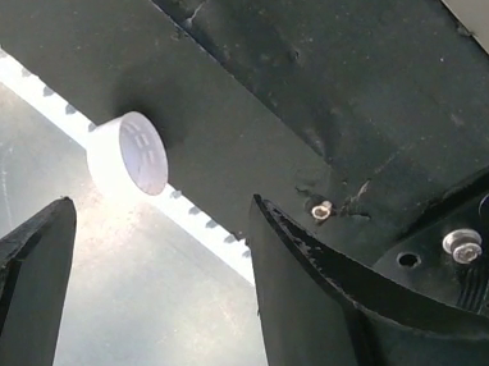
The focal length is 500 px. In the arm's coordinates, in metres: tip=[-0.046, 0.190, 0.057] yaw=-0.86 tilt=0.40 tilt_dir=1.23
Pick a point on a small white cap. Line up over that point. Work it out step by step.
Small white cap: pixel (127, 160)
Where the gripper would land: (188, 133)
Error right in the picture ≈ -0.016 m
Error up in the picture ≈ 0.001 m
Picture right, in the arm's axes = (cos(yaw), sin(yaw)) = (cos(-0.86), sin(-0.86)) = (0.652, -0.758)
Picture up, in the arm's axes = (-sin(yaw), cos(yaw)) = (0.758, 0.652)
Move = error right × picture right + error up × picture up = -0.016 × (0.652, -0.758) + 0.001 × (0.758, 0.652) = (-0.010, 0.013) m
New position = tip + move = (-0.046, 0.190) + (-0.010, 0.013) = (-0.056, 0.203) m
Length of the move = √((-0.010)² + 0.013²) = 0.016 m
Lined up to begin with (within 0.02 m)? 0.016 < 0.02, so yes
